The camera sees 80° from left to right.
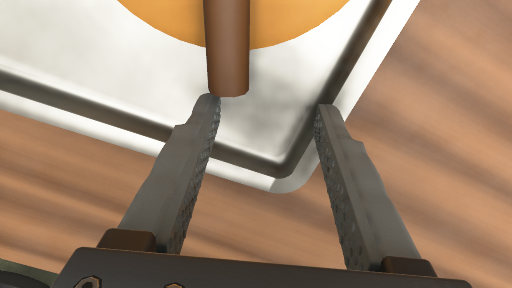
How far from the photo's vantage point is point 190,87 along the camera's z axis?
173 mm

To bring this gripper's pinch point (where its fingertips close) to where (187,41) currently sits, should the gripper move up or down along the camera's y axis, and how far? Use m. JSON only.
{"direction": "up", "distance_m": 0.034}

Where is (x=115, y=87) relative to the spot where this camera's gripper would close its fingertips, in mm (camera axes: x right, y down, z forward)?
(-85, -15, 5)

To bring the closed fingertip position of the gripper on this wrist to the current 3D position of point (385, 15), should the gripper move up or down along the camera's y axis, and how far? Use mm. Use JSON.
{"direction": "up", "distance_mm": 42}

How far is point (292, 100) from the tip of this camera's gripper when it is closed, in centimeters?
2.0

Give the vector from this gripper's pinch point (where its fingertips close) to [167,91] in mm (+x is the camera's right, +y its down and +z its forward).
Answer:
(-57, -13, 7)

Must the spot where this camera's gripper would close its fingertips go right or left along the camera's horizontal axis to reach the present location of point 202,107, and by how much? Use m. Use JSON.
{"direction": "left", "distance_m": 0.032}

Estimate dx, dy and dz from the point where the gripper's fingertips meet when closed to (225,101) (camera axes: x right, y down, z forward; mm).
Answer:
(-24, -8, 11)

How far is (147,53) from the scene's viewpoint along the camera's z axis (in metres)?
0.163

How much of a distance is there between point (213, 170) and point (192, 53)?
68 mm

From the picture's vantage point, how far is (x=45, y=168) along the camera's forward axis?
204 mm

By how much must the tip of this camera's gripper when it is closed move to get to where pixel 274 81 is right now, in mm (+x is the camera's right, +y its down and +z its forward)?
(4, -18, 5)

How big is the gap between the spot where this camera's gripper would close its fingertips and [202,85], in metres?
0.040

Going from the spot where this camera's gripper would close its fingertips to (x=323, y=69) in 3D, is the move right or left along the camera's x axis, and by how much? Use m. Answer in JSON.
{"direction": "right", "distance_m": 0.031}

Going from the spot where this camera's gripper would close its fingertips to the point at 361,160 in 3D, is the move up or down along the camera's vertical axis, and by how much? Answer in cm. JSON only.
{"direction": "down", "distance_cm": 2.3}

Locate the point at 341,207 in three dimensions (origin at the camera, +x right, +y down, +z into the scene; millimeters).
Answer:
(29, 22, 104)

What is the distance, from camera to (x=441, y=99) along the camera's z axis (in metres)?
0.182

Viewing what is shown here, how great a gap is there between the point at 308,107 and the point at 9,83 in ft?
0.534

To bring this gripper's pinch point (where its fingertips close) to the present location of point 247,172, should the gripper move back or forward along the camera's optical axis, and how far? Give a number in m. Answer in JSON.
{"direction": "forward", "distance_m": 0.019}
